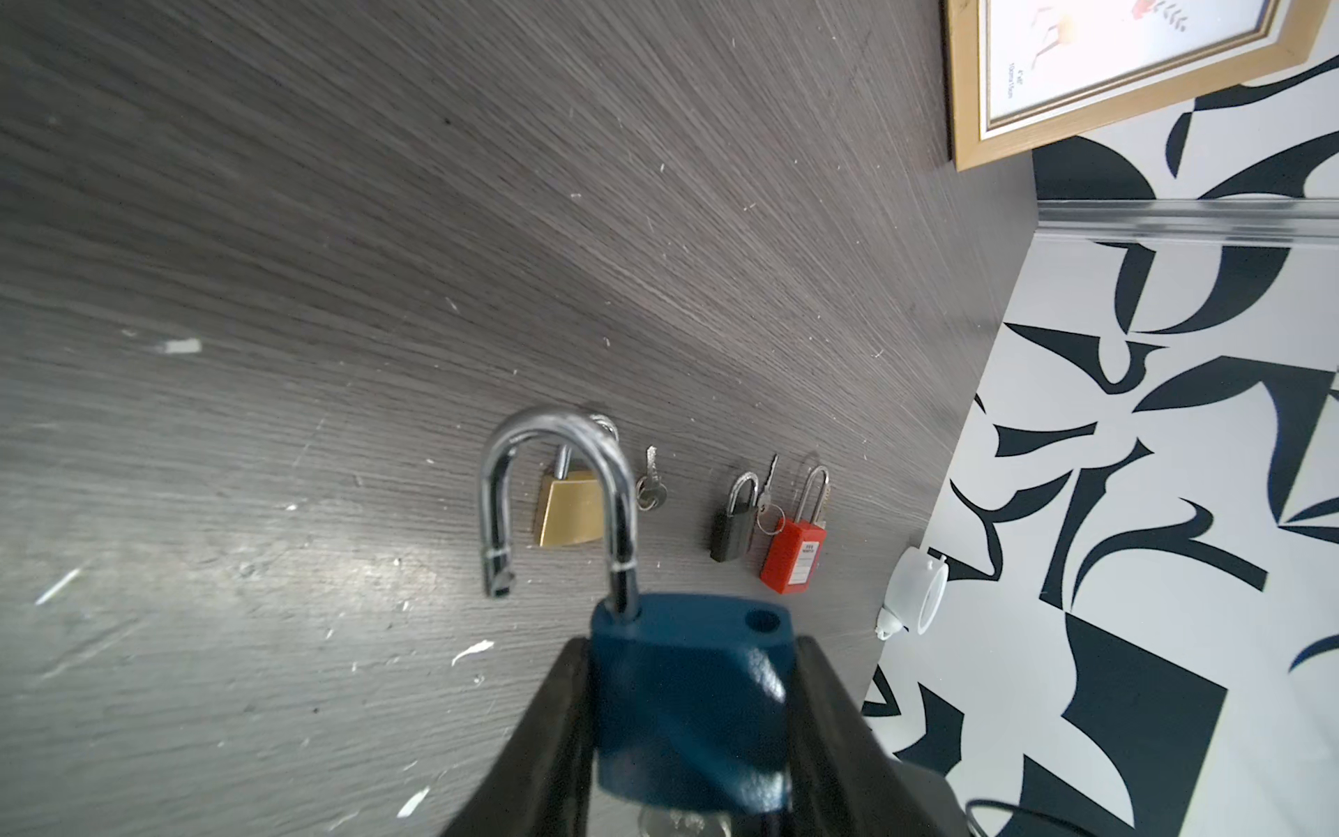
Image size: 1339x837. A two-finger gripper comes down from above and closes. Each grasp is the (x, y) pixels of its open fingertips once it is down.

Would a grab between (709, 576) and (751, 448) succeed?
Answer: Yes

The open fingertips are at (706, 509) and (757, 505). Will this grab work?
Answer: Yes

